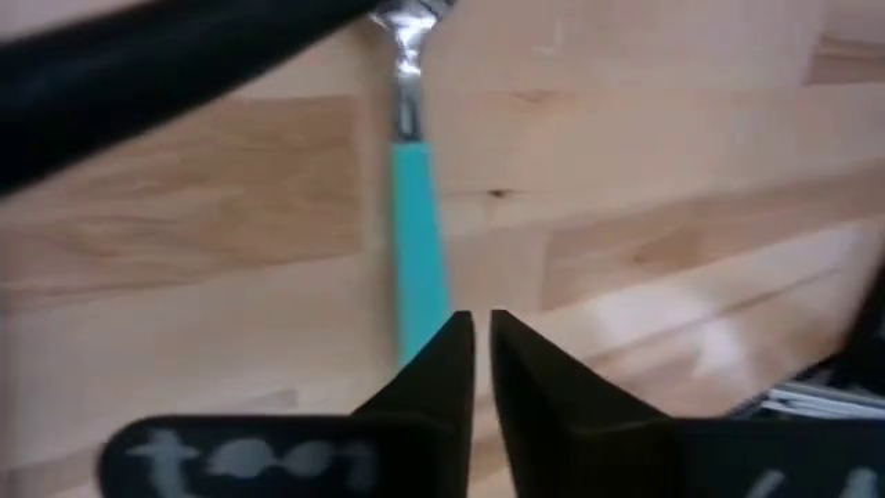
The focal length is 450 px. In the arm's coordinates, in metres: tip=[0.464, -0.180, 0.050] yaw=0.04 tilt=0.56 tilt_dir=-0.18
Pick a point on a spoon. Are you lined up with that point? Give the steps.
Spoon: pixel (412, 237)
Going straight down, the gripper lands at: (403, 258)
Error right in the image ≈ 0.003 m
Error up in the image ≈ 0.007 m
Image right, in the arm's axes = (cos(yaw), sin(yaw)) = (cos(0.04), sin(0.04)) = (0.999, 0.040)
Image up, in the arm's axes = (-sin(yaw), cos(yaw)) = (-0.040, 0.999)
Move = error right · image right + error up · image up = 0.003 · (0.999, 0.040) + 0.007 · (-0.040, 0.999) = (0.003, 0.007) m
Goal = tip + move = (0.464, -0.180) + (0.003, 0.007) = (0.467, -0.173) m
Length of the move = √(0.003² + 0.007²) = 0.008 m
Lined up (within 0.02 m)? 0.008 < 0.02, so yes
